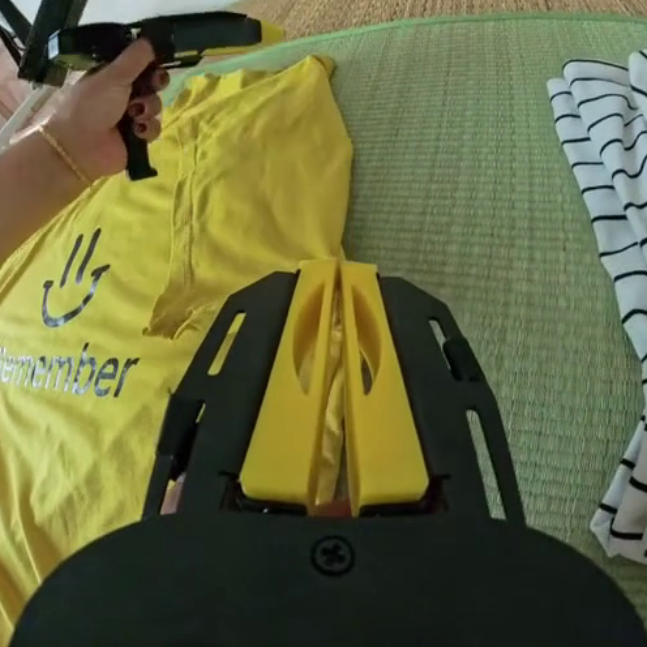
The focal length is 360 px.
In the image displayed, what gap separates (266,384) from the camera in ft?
0.264

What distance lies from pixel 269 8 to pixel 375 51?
319 millimetres

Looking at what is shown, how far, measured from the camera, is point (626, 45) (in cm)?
19.7

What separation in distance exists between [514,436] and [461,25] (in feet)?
1.270

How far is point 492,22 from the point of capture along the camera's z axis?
267 mm

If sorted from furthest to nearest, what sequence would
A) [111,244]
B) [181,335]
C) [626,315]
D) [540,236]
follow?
[111,244] → [181,335] → [540,236] → [626,315]

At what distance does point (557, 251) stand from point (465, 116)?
0.447 feet

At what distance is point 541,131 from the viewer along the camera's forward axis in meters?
0.210

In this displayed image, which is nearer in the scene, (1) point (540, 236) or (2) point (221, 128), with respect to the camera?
(1) point (540, 236)

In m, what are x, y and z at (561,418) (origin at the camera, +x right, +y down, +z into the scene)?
(0.116, 0.050, 0.154)

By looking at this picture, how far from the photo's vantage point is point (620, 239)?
15.9cm

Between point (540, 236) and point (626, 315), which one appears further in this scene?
point (540, 236)

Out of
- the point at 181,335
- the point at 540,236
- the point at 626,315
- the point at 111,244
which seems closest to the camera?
the point at 626,315

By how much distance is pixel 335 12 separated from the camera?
0.377 metres

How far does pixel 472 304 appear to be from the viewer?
0.634ft

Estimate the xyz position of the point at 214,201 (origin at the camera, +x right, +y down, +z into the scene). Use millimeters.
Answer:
(-95, -103, 294)

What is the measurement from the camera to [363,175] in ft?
0.842

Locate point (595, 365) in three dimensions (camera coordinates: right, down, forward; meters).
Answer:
(0.137, 0.026, 0.154)

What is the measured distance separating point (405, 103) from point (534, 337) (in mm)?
221

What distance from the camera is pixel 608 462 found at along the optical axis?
0.136 metres

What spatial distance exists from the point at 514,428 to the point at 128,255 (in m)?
0.347

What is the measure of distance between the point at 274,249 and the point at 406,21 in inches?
12.59

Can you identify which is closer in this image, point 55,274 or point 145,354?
point 145,354
